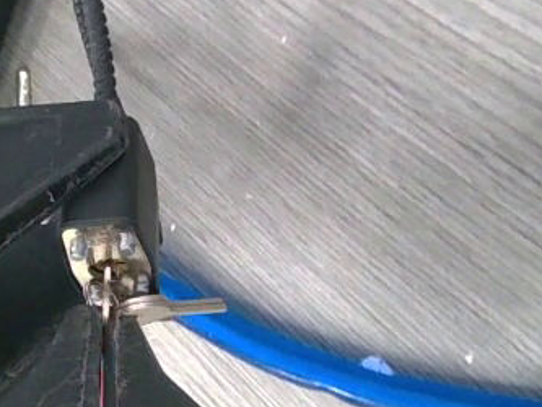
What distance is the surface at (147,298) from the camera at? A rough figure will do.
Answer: 6 in.
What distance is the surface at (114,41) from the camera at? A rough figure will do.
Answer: 10 in.
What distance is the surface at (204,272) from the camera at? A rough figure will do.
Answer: 10 in.
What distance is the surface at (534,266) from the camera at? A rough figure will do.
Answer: 7 in.
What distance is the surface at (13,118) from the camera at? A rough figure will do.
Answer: 6 in.
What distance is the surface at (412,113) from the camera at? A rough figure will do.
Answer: 7 in.
